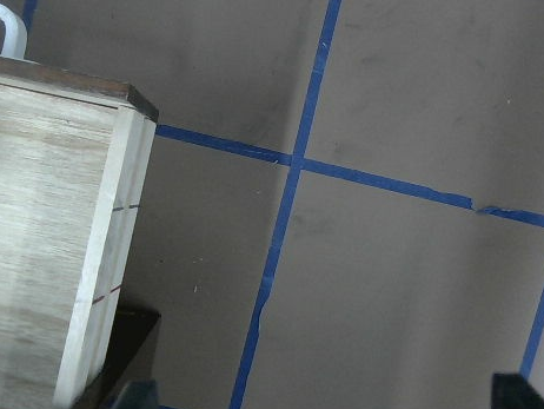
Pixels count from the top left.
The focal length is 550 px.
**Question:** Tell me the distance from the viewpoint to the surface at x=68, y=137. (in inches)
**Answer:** 13.2 in

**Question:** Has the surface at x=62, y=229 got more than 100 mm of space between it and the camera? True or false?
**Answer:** true

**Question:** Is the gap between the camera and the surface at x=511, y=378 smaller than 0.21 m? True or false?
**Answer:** true

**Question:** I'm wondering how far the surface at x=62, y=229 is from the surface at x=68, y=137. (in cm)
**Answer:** 5.6 cm

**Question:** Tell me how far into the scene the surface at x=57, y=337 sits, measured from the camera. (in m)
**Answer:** 0.340 m

